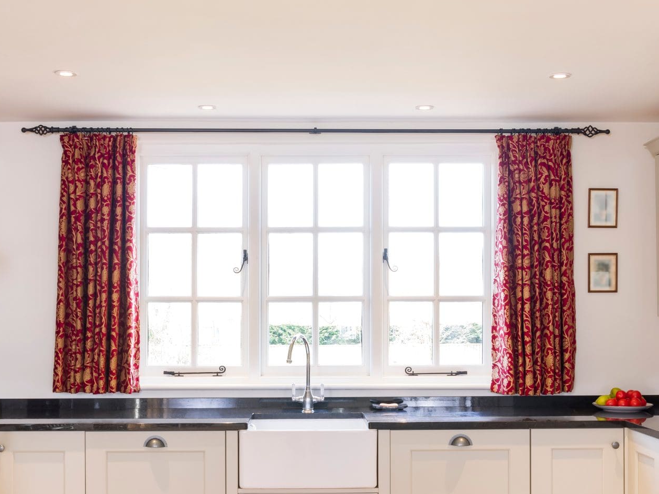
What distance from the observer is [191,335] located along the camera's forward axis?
3939mm

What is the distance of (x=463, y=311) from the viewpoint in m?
4.02

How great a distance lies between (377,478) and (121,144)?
212 centimetres

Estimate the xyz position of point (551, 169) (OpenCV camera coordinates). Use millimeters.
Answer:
(1150, -387, 3949)

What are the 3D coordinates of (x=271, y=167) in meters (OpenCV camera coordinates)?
(-0.31, -0.41, 4.06)

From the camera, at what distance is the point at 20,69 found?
10.4 feet

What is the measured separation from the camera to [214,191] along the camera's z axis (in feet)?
13.2

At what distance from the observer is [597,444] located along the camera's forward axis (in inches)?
130

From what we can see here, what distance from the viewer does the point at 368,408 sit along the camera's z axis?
3.74m

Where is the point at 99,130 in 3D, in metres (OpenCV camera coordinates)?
(-1.20, -0.60, 3.92)

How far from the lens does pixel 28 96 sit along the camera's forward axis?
3.53 meters

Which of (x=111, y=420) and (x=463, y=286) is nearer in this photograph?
(x=111, y=420)

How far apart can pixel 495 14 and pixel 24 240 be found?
8.57ft

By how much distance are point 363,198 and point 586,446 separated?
1691mm

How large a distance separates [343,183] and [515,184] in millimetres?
898

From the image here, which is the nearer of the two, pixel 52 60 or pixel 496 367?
pixel 52 60

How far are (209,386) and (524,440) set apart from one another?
161cm

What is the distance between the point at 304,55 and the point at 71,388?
2035mm

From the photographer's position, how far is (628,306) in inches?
156

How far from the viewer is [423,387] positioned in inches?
153

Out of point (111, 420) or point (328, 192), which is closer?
point (111, 420)
